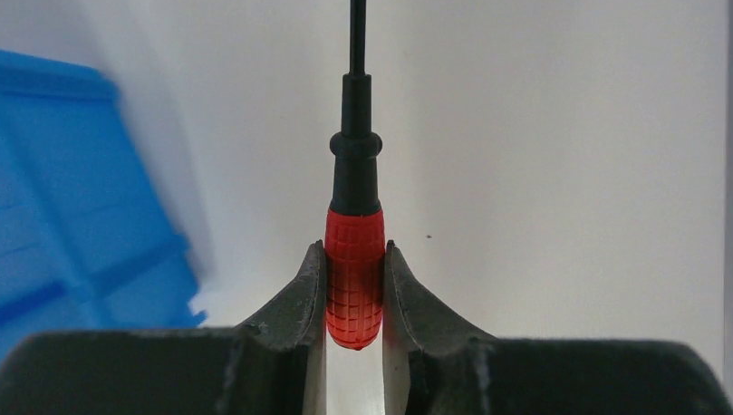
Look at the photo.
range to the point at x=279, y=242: 0.33m
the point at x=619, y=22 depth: 0.26m
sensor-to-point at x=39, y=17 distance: 0.32m
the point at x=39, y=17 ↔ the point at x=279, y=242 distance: 0.27m
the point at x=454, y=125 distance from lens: 0.29m
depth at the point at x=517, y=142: 0.29m
